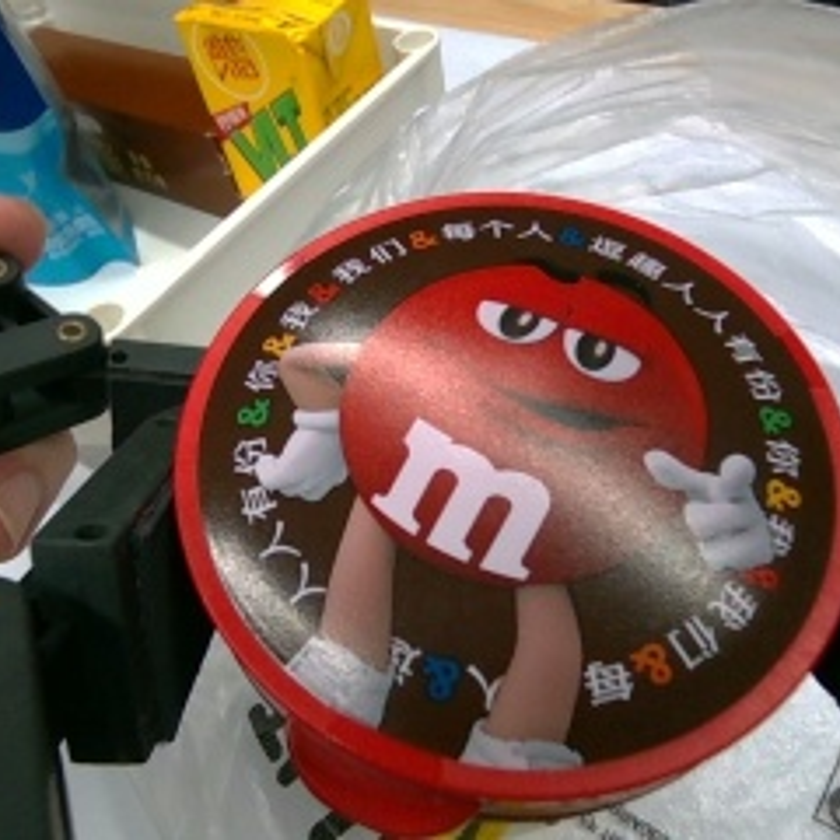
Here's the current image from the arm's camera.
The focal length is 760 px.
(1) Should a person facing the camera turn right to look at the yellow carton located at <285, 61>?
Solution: yes
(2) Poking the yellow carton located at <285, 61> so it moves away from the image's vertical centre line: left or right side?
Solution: right
